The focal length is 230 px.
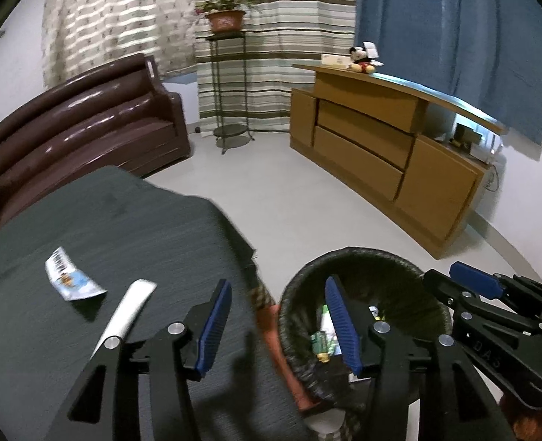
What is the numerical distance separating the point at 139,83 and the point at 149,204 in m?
1.91

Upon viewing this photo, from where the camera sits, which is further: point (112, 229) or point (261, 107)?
point (261, 107)

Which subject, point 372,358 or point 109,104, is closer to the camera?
point 372,358

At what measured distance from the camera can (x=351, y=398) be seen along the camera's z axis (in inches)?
6.75

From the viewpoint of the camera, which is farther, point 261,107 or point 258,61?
point 261,107

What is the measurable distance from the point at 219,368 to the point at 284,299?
15.7 centimetres

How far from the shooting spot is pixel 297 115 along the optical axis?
1438mm

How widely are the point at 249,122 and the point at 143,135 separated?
0.91m

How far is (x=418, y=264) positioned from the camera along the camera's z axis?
0.84m

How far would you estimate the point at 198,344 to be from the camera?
6.9cm

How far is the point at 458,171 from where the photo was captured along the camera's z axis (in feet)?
2.04

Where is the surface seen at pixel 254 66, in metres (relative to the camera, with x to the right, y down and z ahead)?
(-0.146, -1.257, 1.568)

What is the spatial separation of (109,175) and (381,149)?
1.05 m

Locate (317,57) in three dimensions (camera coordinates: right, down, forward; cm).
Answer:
(34.4, -125.8, 140.7)

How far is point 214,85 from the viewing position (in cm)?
162.6

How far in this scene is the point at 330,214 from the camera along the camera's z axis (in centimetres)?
112.2

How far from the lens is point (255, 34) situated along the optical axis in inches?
54.82

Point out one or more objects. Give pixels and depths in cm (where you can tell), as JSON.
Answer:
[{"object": "green bottle", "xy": [321, 344]}, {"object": "brown sofa", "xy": [81, 126]}, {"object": "white strip", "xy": [130, 312], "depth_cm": 14.2}, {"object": "wooden sideboard", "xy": [386, 148], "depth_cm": 92.2}, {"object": "black wicker bin", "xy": [368, 254], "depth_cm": 32.7}, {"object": "metal plant stand", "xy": [230, 130], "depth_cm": 170.1}]
